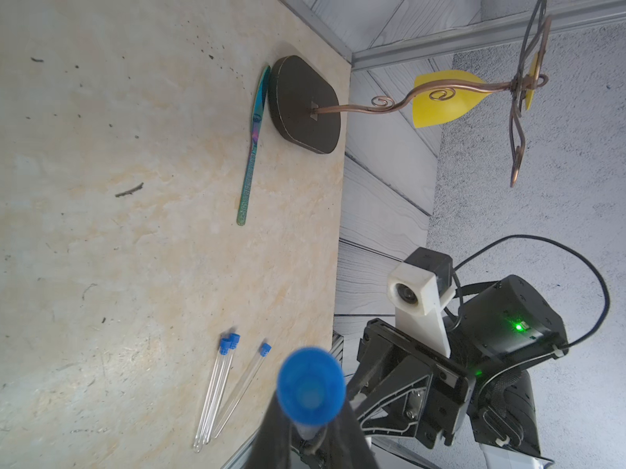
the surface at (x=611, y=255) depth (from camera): 515 millimetres.
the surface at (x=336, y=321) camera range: 843 millimetres.
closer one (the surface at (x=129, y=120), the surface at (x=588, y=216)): The surface at (x=129, y=120).
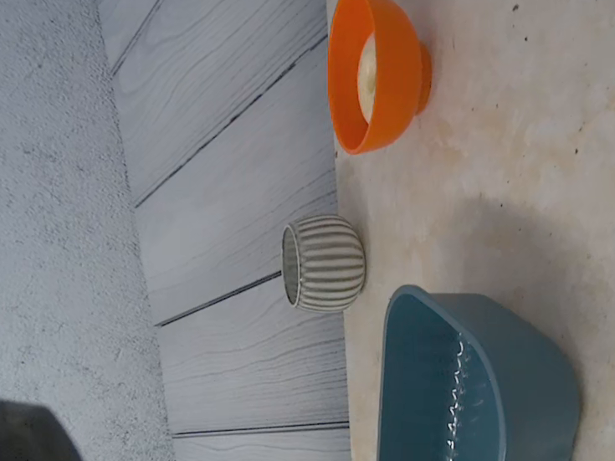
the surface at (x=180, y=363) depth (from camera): 664 millimetres.
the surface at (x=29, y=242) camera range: 624 millimetres.
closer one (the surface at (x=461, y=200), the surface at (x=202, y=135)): The surface at (x=461, y=200).
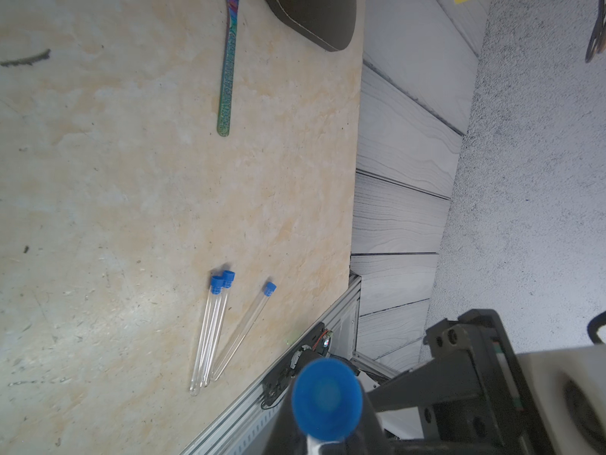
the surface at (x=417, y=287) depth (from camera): 678 millimetres.
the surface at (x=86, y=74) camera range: 212 millimetres.
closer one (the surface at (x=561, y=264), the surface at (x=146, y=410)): The surface at (x=146, y=410).
